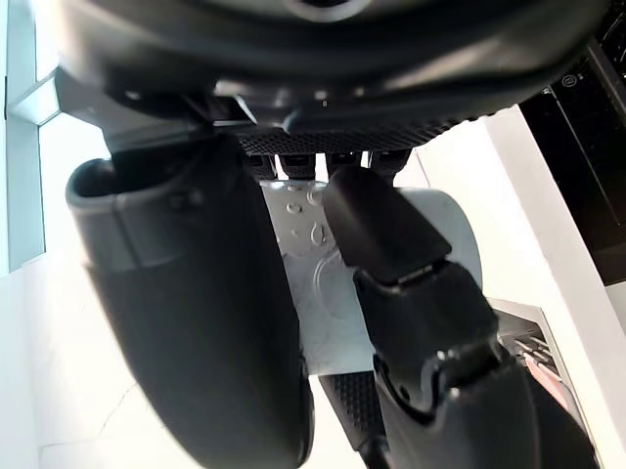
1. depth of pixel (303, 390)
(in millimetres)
Around 78 millimetres.
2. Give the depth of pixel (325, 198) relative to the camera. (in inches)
3.3 inches, roughly.
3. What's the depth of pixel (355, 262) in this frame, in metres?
Estimated at 0.073 metres.
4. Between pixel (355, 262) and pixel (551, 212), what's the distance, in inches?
Somewhere around 13.7 inches.
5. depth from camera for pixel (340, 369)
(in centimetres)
About 9.9 centimetres from the camera.
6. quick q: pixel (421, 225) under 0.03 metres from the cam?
No.
